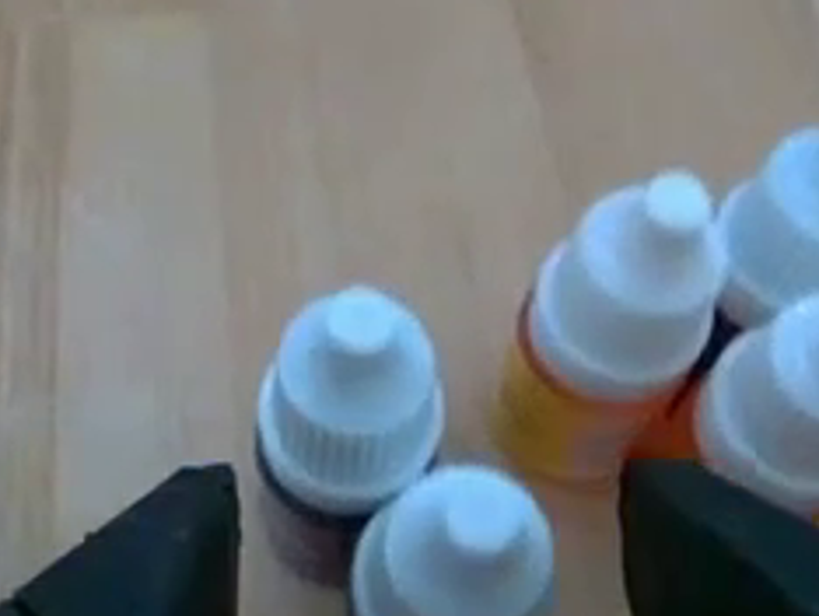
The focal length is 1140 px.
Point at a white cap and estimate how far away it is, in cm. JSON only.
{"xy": [453, 589], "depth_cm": 9.0}
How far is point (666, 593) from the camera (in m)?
0.095
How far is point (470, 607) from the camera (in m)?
0.091
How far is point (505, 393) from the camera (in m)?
0.131
